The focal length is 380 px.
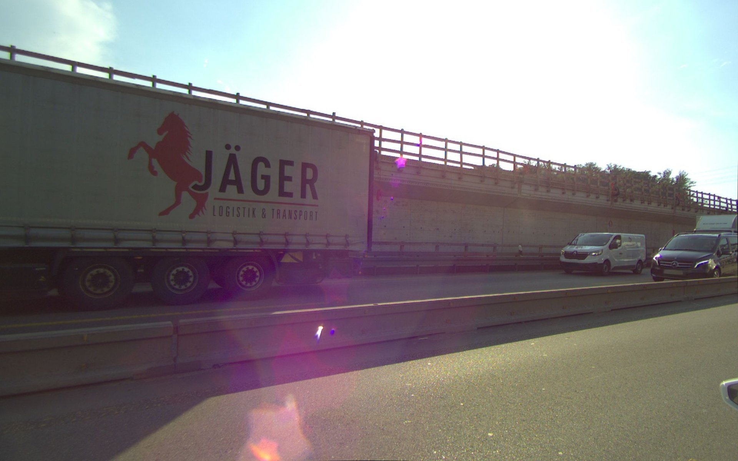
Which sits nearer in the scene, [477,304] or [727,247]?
[477,304]

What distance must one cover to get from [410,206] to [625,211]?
20.6 meters

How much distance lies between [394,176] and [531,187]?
998cm

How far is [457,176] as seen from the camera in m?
19.7

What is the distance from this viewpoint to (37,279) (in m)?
6.27

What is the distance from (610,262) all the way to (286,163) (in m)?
15.9

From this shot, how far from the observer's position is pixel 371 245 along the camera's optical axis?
9.58 metres

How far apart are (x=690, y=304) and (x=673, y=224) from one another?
1326 inches

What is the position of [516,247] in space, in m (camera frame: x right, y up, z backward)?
(8.23, -0.77, -21.61)

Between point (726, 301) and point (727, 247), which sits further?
point (727, 247)

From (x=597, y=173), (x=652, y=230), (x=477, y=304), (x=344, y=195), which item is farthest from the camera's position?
(x=652, y=230)

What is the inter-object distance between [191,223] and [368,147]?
4.44 metres

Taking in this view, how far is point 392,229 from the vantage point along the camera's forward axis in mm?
18838

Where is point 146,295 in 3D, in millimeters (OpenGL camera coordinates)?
(-4468, -1181, -7497)

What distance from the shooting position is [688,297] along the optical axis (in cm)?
980

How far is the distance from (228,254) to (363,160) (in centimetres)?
383

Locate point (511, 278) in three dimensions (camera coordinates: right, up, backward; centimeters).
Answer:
(488, -152, -1325)

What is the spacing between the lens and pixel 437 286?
10.6 metres

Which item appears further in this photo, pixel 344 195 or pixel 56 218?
pixel 344 195

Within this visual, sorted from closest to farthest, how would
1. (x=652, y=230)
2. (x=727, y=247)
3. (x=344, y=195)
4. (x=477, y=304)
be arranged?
(x=477, y=304) < (x=344, y=195) < (x=727, y=247) < (x=652, y=230)

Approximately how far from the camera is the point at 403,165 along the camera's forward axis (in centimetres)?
1790

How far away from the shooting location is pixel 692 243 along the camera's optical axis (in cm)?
1537

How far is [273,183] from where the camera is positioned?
817 cm
